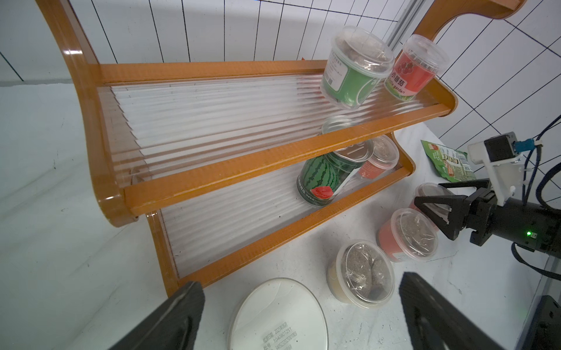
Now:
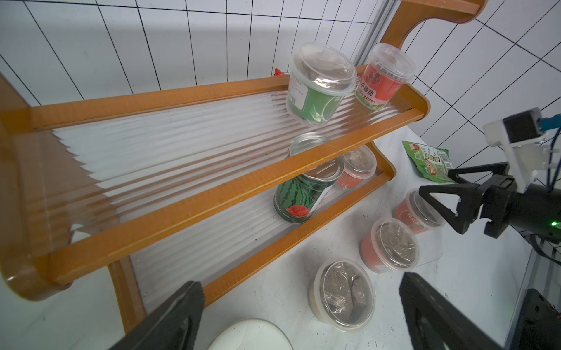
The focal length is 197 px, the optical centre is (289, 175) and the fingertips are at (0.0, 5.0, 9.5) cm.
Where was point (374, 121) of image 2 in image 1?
[401, 111]
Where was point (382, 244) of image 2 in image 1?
[402, 232]
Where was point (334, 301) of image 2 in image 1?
[355, 278]
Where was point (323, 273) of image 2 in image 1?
[345, 252]
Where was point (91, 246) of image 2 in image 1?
[158, 185]
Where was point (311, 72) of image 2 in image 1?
[352, 53]
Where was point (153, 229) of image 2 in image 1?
[203, 181]
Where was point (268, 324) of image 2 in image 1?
[300, 285]
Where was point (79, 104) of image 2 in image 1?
[141, 65]
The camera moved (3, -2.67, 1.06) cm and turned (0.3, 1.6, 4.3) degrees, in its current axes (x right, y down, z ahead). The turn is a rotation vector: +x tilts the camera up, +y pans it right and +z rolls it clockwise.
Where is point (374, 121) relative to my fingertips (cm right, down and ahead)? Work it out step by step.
In image 1: (401, 111)
Lens distortion: small
Without the rotation = (401, 111) rotated by (-0.3, -1.6, -4.3) degrees = (389, 105)
Parallax in y = 105 - 121 = -16 px
Pixels from centre = 105 - 175 = -70 px
Depth = (focal length * move down - pixels from centre * move ahead) / parallax = (197 * (-2.67) - (-70) * 1.06) / (-16) = (-525.99 - (-74.2)) / (-16) = -451.79 / (-16) = 28.2 cm
Right of the camera ≈ 12.1 cm
Down from the camera ≈ -7.2 cm
Offset = (right, down, depth) - fingertips = (12.1, -7.2, 28.2) - (0.0, 5.0, 9.5) = (12.1, -12.2, 18.7) cm
Is that point where the fingertips would close? no
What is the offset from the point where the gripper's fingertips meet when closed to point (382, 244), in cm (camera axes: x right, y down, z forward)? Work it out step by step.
In image 1: (402, 232)
Lens distortion: small
Without the rotation = (402, 232) rotated by (-0.3, -1.6, -4.3) degrees = (399, 224)
Parallax in y = 224 - 244 = -20 px
Pixels from centre = 224 - 175 = 49 px
Depth = (focal length * move down - pixels from centre * move ahead) / parallax = (197 * (-2.67) - 49 * 1.06) / (-20) = (-525.99 - 51.94) / (-20) = -577.93 / (-20) = 28.9 cm
Right of the camera ≈ 13.6 cm
Down from the camera ≈ 9.5 cm
Offset = (right, down, depth) - fingertips = (13.6, 9.5, 28.9) - (0.0, 5.0, 9.5) = (13.6, 4.5, 19.4) cm
Is that point where the fingertips would close? no
